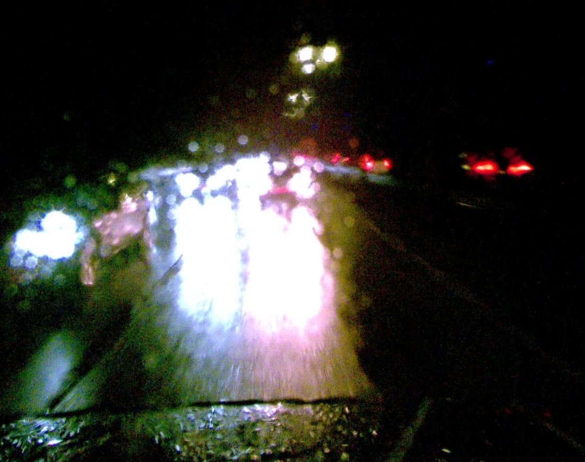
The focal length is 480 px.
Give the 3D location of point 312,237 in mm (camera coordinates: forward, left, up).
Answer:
(9800, -410, -113)

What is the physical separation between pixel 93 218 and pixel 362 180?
14.3m

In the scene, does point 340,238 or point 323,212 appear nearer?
point 340,238

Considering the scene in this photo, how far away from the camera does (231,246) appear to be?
29.2ft

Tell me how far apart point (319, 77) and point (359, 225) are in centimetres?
3154

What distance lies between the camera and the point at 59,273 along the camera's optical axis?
5202mm

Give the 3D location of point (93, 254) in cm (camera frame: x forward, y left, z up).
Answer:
(604, 252, -30)

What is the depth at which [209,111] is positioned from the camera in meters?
59.1

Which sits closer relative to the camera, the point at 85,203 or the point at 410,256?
the point at 85,203

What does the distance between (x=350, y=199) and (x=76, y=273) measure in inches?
465

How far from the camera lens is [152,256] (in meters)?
8.49

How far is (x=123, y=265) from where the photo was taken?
777cm

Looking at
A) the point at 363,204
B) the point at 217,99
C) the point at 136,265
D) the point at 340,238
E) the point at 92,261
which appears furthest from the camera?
the point at 217,99

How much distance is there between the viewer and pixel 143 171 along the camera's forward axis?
47775 millimetres

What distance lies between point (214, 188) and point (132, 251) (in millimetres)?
11742

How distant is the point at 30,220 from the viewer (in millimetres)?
5934

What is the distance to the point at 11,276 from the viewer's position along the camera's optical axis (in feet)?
16.4

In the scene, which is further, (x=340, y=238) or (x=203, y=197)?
(x=203, y=197)

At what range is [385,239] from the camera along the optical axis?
9.30 metres

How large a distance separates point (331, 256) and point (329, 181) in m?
18.7

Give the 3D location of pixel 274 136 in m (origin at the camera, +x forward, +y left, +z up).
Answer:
(15.81, 0.58, 3.16)

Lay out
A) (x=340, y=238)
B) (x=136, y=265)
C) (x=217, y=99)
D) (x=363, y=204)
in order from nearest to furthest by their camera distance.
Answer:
(x=136, y=265) → (x=340, y=238) → (x=363, y=204) → (x=217, y=99)

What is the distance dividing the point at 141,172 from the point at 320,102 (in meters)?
20.5
